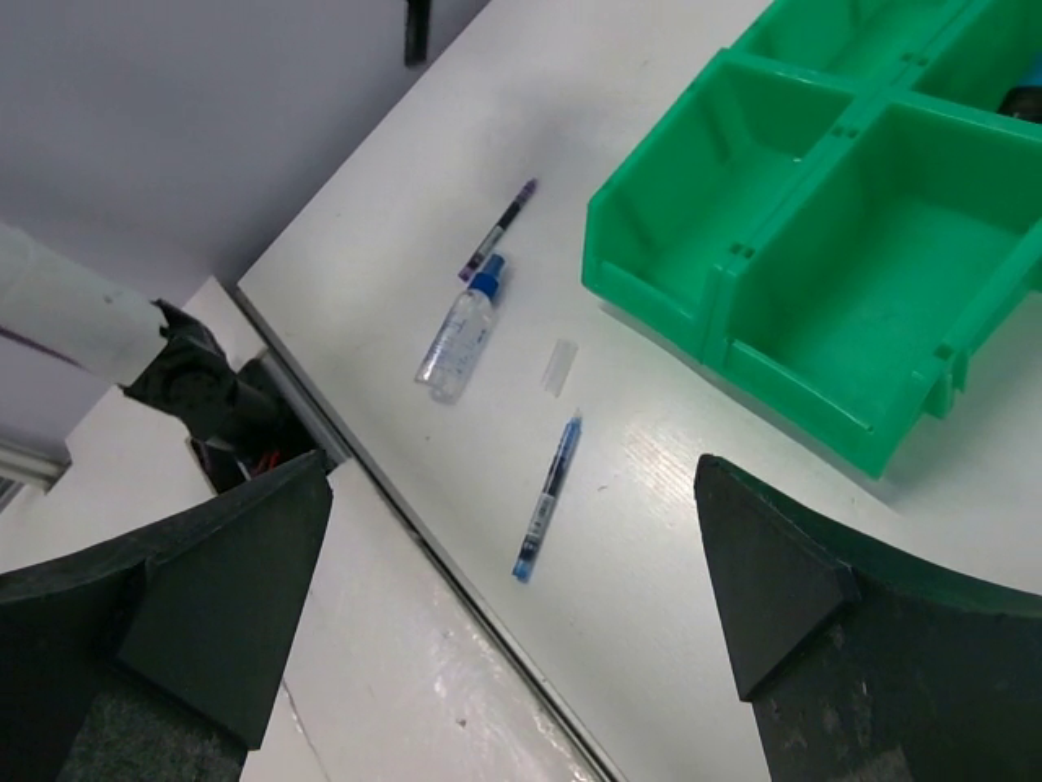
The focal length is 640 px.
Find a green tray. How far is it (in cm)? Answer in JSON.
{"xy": [826, 232], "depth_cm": 37.8}
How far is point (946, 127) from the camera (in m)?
0.334
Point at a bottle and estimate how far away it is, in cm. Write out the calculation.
Pixel: (446, 367)
Edge pixels: (432, 396), (502, 256)
Size in pixels = √((502 - 432)² + (396 - 256)²) = 157 px
Physical size ≈ 13.2 cm
Distance from the camera = focal length × physical size / size in pixels = 640 × 13.2 / 157 = 53.8 cm
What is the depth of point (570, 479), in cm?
43.8
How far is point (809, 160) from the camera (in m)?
0.360
